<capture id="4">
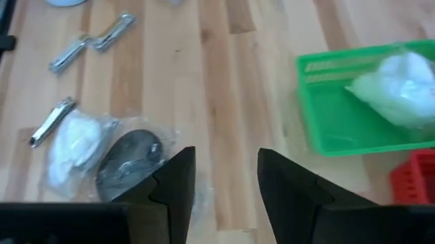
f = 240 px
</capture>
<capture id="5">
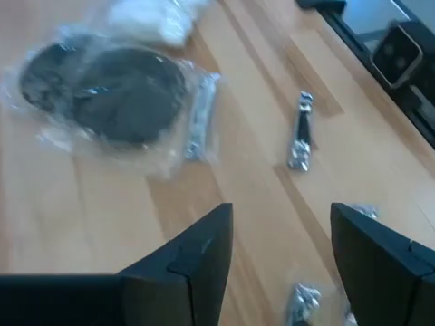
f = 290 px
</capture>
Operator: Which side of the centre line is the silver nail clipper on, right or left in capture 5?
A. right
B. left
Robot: A
